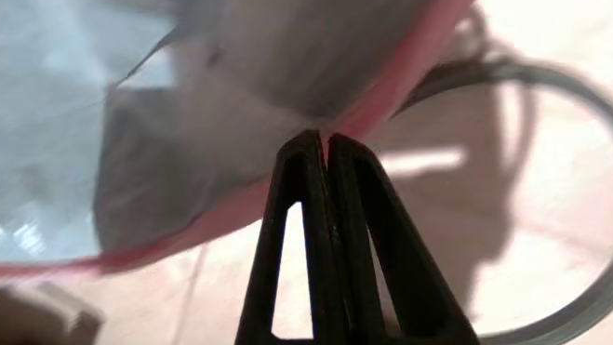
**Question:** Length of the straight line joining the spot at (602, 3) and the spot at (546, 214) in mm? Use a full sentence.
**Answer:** From the spot at (602, 3) to the spot at (546, 214) it is 156 mm.

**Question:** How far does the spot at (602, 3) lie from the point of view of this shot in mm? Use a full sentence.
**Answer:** The depth of the spot at (602, 3) is 394 mm.

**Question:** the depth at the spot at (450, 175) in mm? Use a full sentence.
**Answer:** In this image, the depth of the spot at (450, 175) is roughly 447 mm.

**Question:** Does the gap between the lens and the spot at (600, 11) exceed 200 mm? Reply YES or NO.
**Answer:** YES

